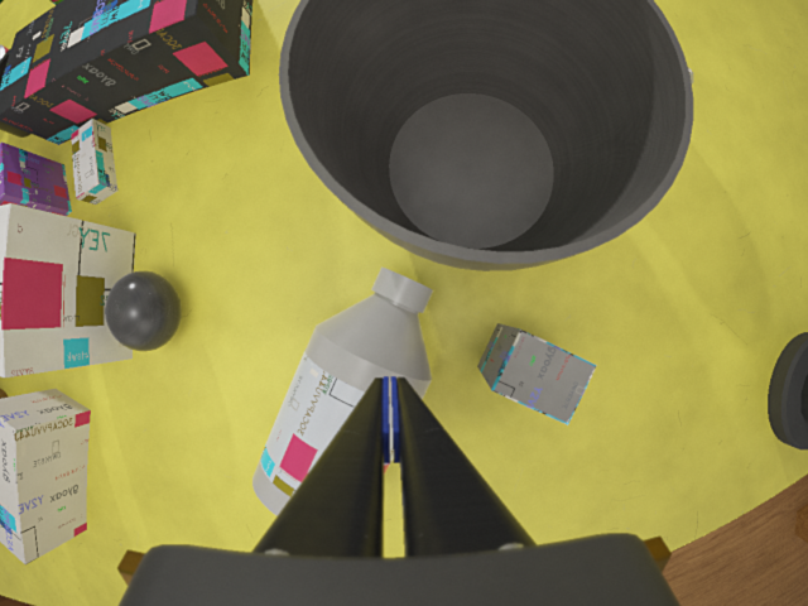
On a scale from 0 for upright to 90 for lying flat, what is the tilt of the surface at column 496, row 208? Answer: 90°
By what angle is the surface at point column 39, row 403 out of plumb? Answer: 0°
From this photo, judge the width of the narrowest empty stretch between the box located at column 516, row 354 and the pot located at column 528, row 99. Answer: 2.5 centimetres
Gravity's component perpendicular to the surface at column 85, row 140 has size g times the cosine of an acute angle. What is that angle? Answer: 0°
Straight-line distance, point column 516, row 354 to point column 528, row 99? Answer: 16.4 centimetres
